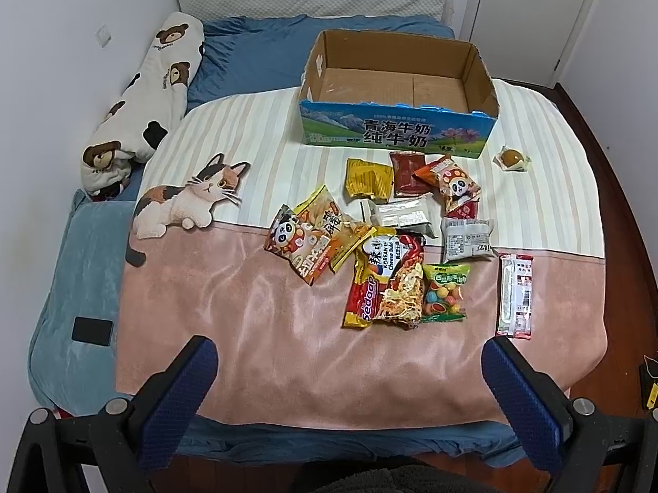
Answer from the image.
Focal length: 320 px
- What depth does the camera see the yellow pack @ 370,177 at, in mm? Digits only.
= 558
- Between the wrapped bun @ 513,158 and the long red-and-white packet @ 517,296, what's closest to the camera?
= long red-and-white packet
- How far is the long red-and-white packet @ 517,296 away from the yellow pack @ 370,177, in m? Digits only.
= 0.324
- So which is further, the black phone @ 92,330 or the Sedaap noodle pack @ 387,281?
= black phone
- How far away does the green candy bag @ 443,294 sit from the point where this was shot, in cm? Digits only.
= 47.9
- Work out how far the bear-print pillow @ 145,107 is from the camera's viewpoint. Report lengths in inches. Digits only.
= 39.2
